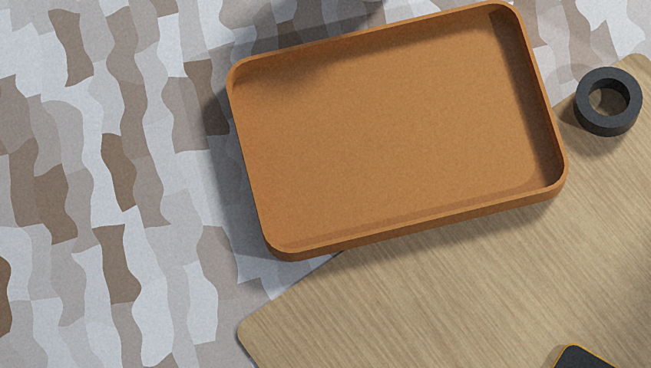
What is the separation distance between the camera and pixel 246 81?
1.408 metres

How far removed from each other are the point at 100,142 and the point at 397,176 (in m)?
0.233

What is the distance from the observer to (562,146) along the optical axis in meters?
1.363

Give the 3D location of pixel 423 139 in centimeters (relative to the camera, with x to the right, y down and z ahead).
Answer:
(7.5, -3.4, 138.7)

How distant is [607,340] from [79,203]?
0.413 metres

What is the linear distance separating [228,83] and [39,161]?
0.519ft

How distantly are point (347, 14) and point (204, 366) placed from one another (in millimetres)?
308

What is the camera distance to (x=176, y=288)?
1.354 meters

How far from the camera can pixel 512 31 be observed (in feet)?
4.653

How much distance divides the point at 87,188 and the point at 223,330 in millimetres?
156

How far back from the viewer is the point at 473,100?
1398 mm

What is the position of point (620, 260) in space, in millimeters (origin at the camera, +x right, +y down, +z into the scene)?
(222, 57, 1352)

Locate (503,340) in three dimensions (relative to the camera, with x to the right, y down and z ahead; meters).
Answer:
(0.132, 0.116, 1.331)

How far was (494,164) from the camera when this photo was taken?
1378 mm

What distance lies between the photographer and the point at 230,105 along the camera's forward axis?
4.532 feet

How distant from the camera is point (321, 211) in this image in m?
1.368

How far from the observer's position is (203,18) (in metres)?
1.434

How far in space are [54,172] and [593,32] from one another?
1.433 feet
